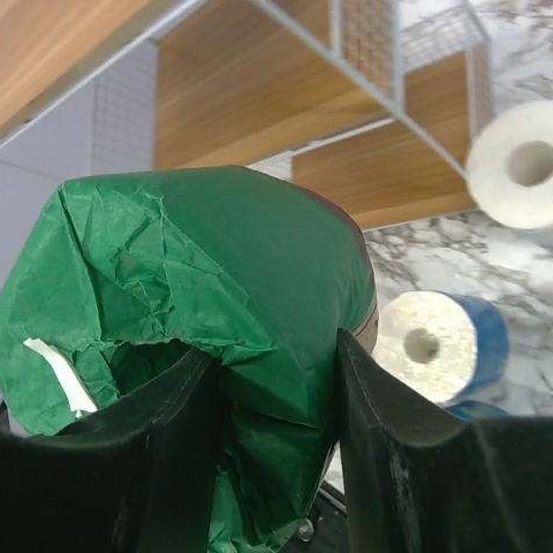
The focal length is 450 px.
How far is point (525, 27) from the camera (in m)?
0.494
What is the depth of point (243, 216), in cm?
12.2
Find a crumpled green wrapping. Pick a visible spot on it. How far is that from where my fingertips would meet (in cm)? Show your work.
Where the fingertips would meet: at (281, 339), depth ≈ 14.9 cm
Crumpled green wrapping: at (192, 266), depth ≈ 10.7 cm
Ahead = object depth - fingertip depth = 10.7 - 14.9 = -4.2 cm
Right of the fingertips ≈ -1.9 cm
Down from the fingertips ≈ -2.3 cm
Total distance = sqrt(ahead^2 + right^2 + down^2) = sqrt((-4.2)^2 + (-1.9)^2 + (-2.3)^2) = 5.2 cm
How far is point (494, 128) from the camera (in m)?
0.393
